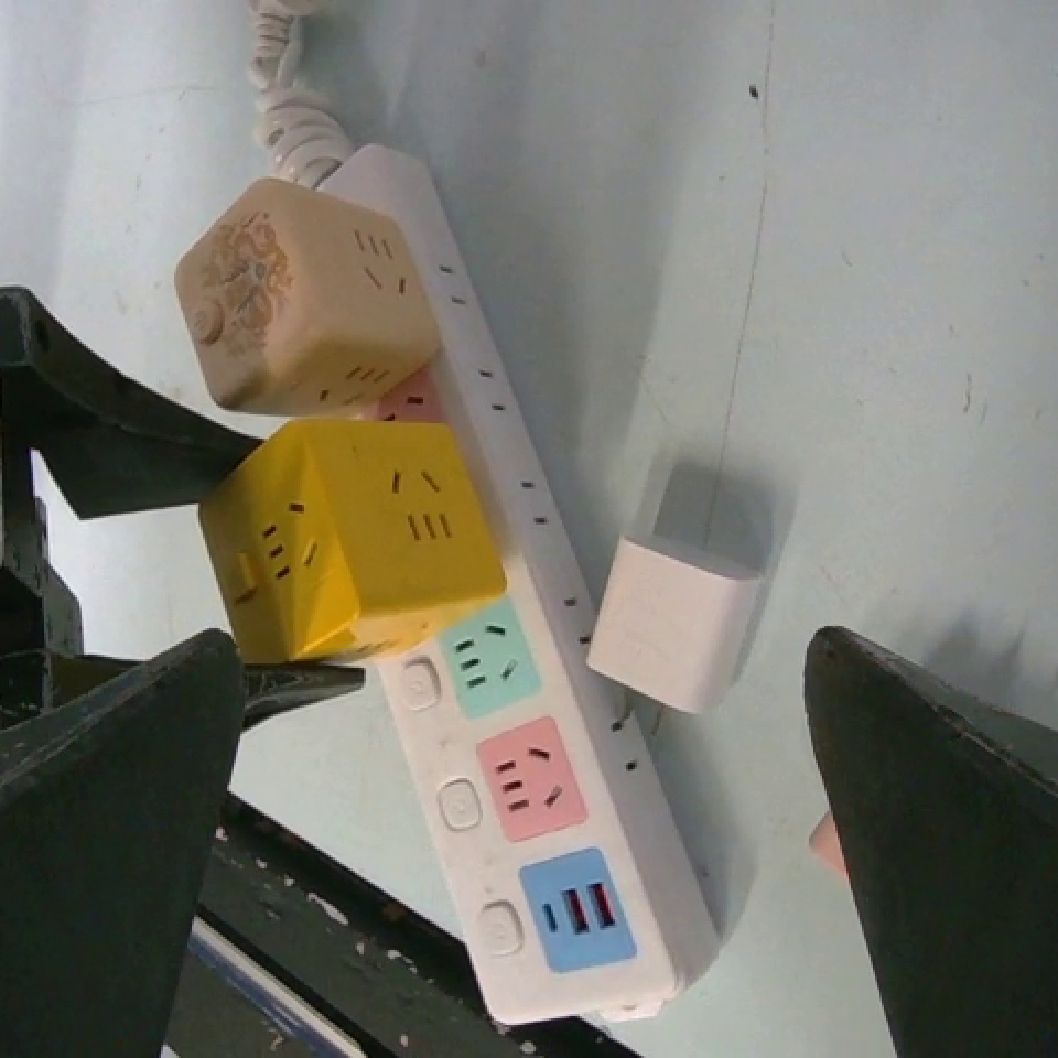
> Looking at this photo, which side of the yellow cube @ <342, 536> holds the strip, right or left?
Right.
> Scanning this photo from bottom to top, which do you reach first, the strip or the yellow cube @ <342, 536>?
The strip.
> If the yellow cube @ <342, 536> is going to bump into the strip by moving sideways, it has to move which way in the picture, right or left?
Right.
